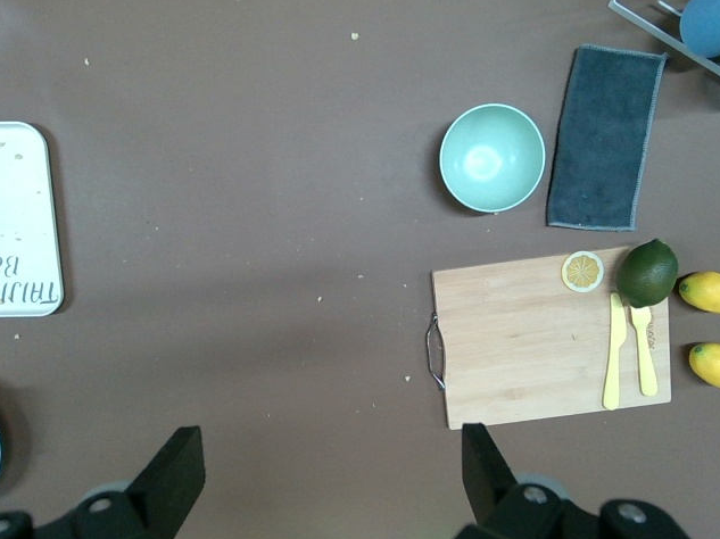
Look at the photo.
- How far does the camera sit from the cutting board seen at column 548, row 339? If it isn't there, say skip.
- I'd estimate 61.6 centimetres.
